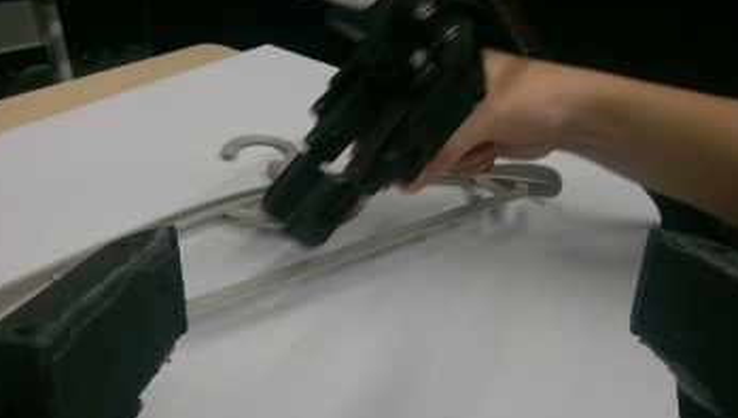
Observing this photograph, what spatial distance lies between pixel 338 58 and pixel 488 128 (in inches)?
39.32

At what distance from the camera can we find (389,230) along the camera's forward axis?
1.128 ft

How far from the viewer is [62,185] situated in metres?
0.327

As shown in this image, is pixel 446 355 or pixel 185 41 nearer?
pixel 446 355

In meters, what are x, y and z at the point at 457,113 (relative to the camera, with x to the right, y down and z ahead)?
(0.043, -0.047, 0.226)

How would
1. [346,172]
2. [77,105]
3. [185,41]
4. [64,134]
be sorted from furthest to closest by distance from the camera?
[185,41] → [77,105] → [64,134] → [346,172]

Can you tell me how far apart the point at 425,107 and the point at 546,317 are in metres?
0.168

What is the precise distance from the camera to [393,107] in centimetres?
22.8

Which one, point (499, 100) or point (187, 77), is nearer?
point (499, 100)

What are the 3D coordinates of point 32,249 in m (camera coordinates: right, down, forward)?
(-0.205, 0.025, 0.278)

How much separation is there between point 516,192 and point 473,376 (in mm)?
192

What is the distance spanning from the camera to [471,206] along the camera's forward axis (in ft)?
1.236

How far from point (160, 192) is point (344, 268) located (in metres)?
0.151

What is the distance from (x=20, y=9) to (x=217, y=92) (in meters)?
1.492

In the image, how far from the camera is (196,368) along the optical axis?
23.3 cm

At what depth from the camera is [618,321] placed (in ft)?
0.995

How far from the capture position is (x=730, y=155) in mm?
284

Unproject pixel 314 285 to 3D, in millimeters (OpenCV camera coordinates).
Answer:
(-34, 48, 290)

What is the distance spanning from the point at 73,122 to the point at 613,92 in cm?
42.0

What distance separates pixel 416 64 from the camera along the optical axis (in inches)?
8.94

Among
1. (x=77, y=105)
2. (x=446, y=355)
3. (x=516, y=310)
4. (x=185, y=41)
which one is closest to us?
(x=446, y=355)

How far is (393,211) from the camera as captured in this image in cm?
36.2

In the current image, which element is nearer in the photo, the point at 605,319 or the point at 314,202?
the point at 314,202
